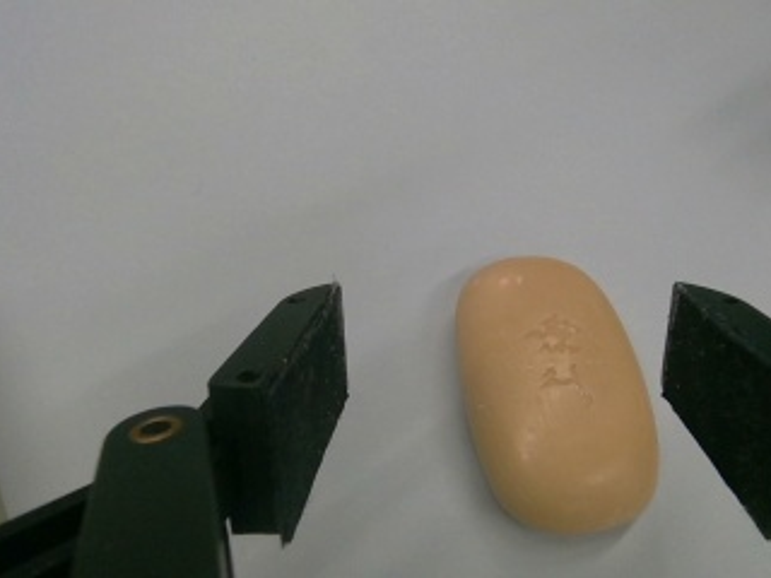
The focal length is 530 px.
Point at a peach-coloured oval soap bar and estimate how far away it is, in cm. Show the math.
Pixel: (555, 393)
Opposite edges: (520, 259), (589, 533)
Size in pixels = √((589 − 520)² + (533 − 259)²) = 283 px
True size ≈ 8.8 cm
Depth = focal length × true size ÷ size in pixels = 530 × 8.8 ÷ 283 = 16.5 cm
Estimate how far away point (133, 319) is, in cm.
17.7
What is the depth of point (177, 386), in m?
0.17
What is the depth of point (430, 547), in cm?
15.0
